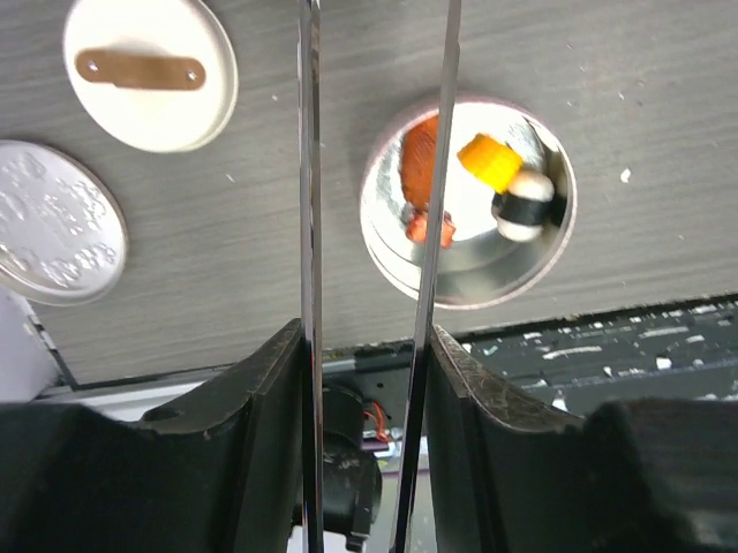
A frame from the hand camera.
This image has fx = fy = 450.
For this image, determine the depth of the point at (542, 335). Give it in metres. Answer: 0.396 m.
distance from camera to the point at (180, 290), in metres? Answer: 0.390 m.
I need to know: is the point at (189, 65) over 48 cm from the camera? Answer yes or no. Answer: No.
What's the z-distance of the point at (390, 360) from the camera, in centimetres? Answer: 41.3 cm.
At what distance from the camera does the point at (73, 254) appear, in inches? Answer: 14.8 in.
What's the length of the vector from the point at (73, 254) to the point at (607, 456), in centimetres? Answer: 43.2 cm.
